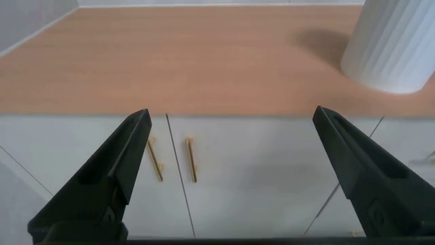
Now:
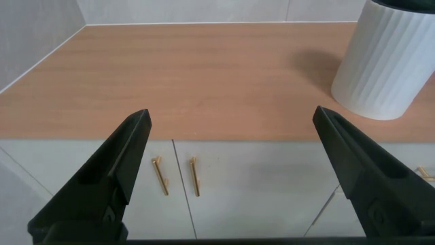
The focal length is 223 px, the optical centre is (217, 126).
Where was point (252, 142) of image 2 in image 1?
[254, 118]
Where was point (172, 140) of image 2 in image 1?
[167, 115]
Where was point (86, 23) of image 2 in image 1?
[79, 4]
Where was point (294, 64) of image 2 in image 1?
[299, 41]
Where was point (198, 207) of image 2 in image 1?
[195, 196]
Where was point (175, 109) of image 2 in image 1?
[170, 83]
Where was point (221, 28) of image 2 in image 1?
[221, 10]
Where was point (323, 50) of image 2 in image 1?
[329, 29]
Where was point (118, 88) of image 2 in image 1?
[109, 64]
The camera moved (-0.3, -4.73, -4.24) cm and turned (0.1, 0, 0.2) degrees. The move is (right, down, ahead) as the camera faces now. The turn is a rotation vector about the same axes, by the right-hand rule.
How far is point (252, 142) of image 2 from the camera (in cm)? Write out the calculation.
In image 1: (254, 118)
Lens distortion: small
With the camera's turn undone = (254, 118) rotated by (-0.1, 0, -0.2) degrees = (254, 118)
Shift in y = 118 - 142 = -24 px
Pixels from centre = 118 - 126 = -8 px
Depth = (focal length * move down - pixels from centre * move ahead) / shift = (223 * (-4.73) - (-8) * (-4.24)) / (-24) = (-1054.79 - 33.92) / (-24) = -1088.71 / (-24) = 45.4 cm
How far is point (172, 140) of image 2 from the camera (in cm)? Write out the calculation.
In image 1: (167, 115)
Lens distortion: small
With the camera's turn undone = (167, 115) rotated by (-0.1, 0, -0.2) degrees = (167, 116)
Shift in y = 116 - 140 = -24 px
Pixels from centre = 116 - 126 = -10 px
Depth = (focal length * move down - pixels from centre * move ahead) / shift = (223 * (-4.73) - (-10) * (-4.24)) / (-24) = (-1054.79 - 42.4) / (-24) = -1097.19 / (-24) = 45.7 cm
